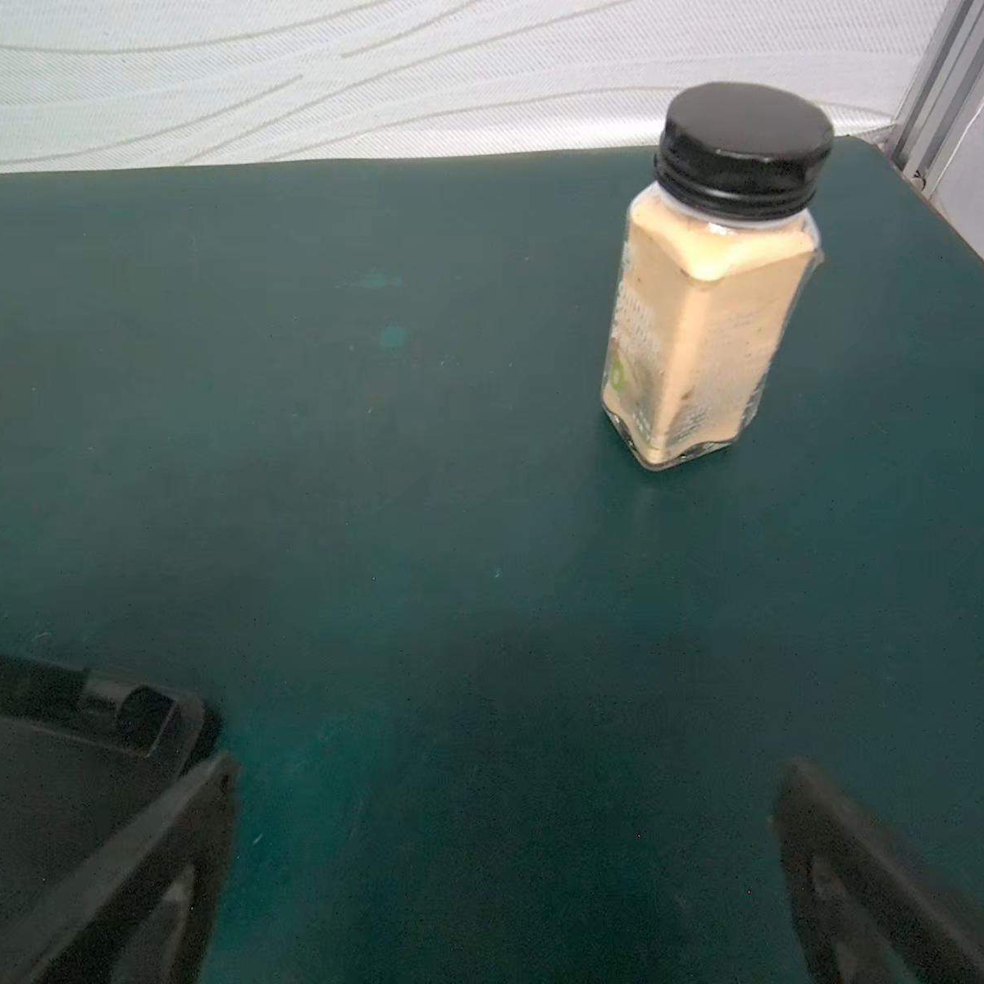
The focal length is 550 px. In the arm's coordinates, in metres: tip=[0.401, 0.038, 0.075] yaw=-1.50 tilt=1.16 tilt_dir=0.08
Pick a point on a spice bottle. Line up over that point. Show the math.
Spice bottle: pixel (719, 240)
Where the gripper would land: (504, 846)
Error right in the image ~ 0.058 m
Error up in the image ~ 0.111 m
Image right, in the arm's axes = (cos(yaw), sin(yaw)) = (cos(-1.50), sin(-1.50)) = (0.071, -0.997)
Image up, in the arm's axes = (-sin(yaw), cos(yaw)) = (0.997, 0.071)
Move = error right * image right + error up * image up = 0.058 * (0.071, -0.997) + 0.111 * (0.997, 0.071) = (0.115, -0.050) m
Goal = tip + move = (0.401, 0.038) + (0.115, -0.050) = (0.516, -0.012) m
Distance to move = sqrt(0.115**2 + (-0.050)**2) = 0.125 m
Already lined up (within 0.02 m)? 0.125 >= 0.02, so no
